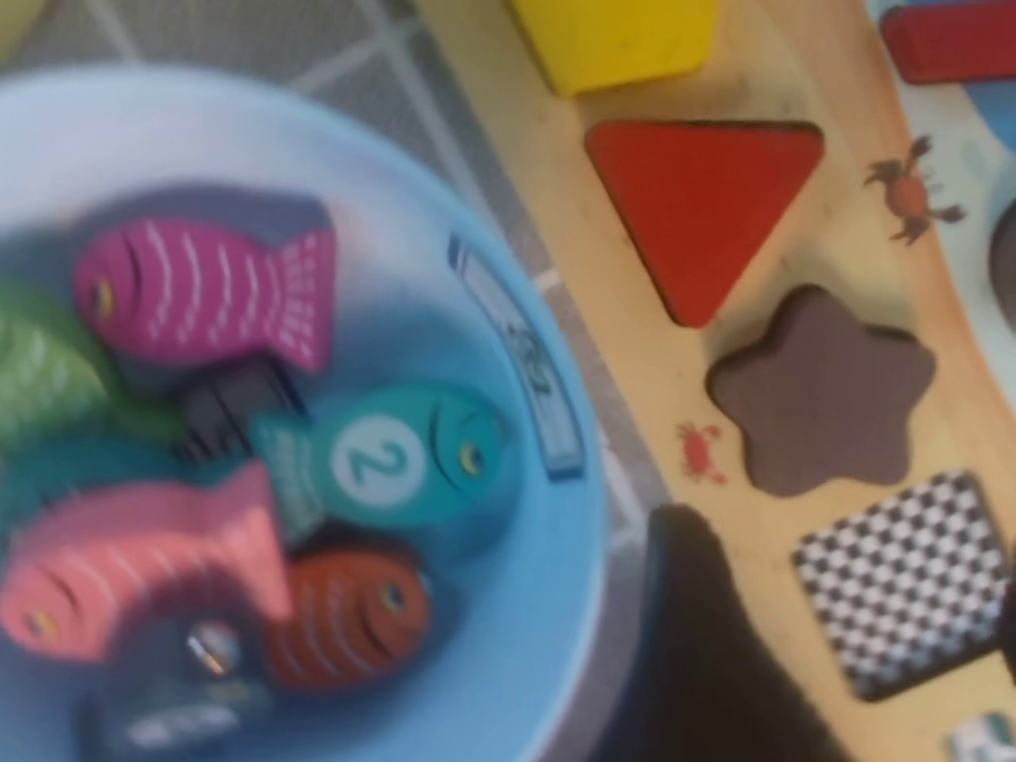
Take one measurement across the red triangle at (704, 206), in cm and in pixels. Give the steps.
True size ~ 3.2 cm
Endpoints: (704, 121), (704, 326)
Size in pixels = 326 - 121 = 205 px
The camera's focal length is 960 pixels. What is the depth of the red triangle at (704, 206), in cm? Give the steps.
Distance from the camera = focal length * true size / size in pixels = 960 * 3.2 / 205 = 15.0 cm
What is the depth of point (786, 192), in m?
0.149
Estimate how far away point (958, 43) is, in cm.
14.8
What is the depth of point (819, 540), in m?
0.165
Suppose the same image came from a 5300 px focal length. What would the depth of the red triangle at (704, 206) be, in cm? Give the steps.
Distance from the camera = focal length * true size / size in pixels = 5300 * 3.2 / 205 = 82.7 cm
